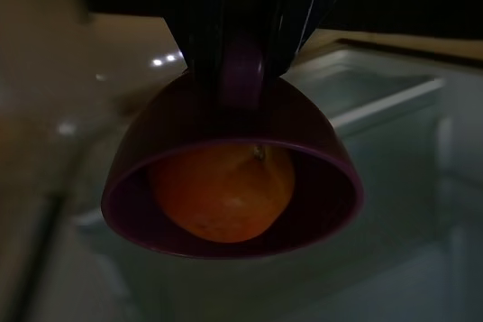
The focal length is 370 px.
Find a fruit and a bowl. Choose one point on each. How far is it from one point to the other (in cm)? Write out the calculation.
Fruit: at (221, 189), depth ≈ 9.8 cm
Bowl: at (231, 121), depth ≈ 7.7 cm
Difference across the image ≈ 1.8 cm
Depth difference = 9.8 - 7.7 = 2.1 cm
Total distance = √(difference across the image² + depth difference²) = √(1.8² + 2.1²) = 2.8 cm
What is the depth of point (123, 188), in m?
0.107
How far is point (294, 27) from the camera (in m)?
0.069
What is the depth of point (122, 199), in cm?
10.6
